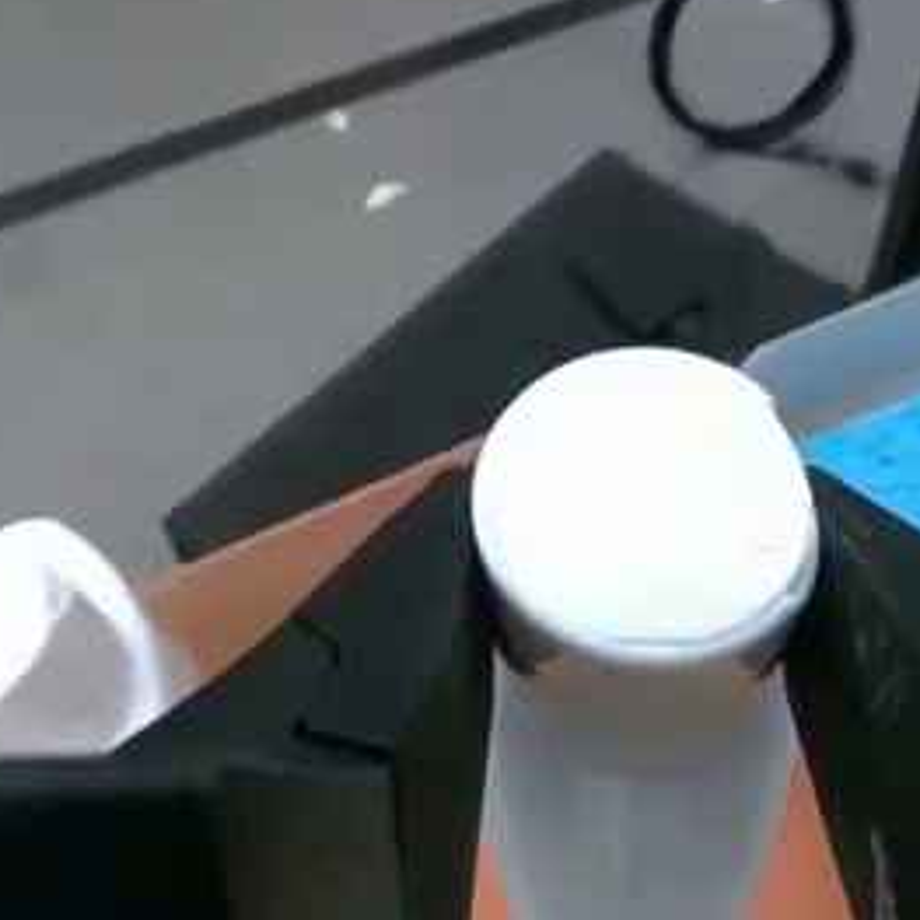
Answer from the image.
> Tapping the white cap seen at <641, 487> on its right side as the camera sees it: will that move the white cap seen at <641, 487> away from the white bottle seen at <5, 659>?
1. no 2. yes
1
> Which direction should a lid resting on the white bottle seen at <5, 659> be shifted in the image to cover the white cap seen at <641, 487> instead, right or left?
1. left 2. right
2
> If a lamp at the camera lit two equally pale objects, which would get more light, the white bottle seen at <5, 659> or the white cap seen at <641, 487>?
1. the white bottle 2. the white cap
2
